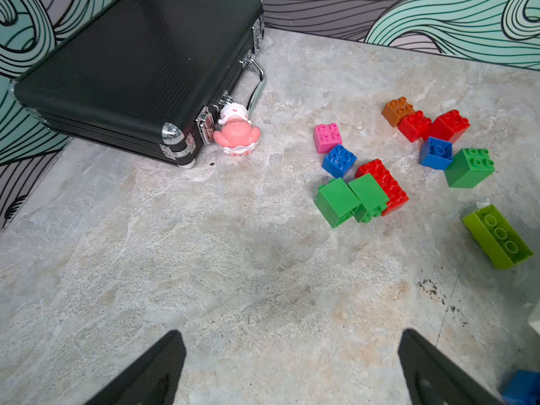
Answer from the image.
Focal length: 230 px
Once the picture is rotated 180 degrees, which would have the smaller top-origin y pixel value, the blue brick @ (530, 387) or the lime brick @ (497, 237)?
the blue brick

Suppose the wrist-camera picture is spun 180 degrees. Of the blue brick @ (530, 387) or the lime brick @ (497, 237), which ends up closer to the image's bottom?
the lime brick

